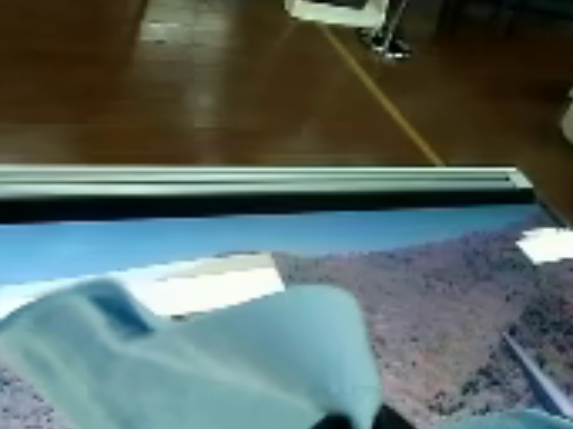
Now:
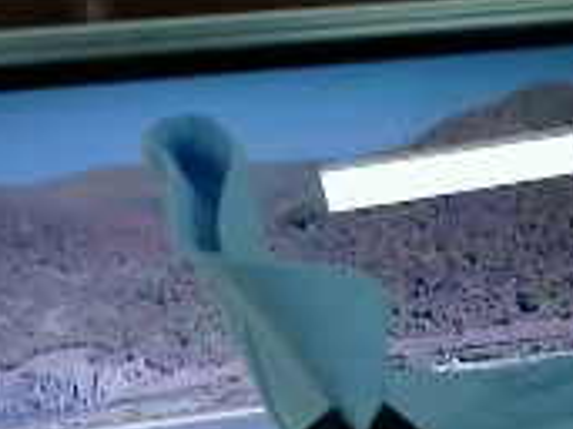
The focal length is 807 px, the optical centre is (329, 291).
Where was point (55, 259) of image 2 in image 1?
out of view
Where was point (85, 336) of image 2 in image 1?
out of view
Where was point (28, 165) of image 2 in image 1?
out of view
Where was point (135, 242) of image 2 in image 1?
out of view
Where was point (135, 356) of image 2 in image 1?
out of view
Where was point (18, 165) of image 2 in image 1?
out of view
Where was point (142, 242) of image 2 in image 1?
out of view
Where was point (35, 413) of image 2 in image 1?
out of view
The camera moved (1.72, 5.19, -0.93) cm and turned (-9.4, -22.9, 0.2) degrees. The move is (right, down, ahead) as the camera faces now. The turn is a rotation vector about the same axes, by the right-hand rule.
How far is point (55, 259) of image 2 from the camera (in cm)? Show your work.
Same point in image 1: out of view, so can't triangulate
Depth ≈ 79.9 cm
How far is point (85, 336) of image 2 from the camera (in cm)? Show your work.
Same point in image 1: out of view, so can't triangulate
Depth ≈ 74.0 cm
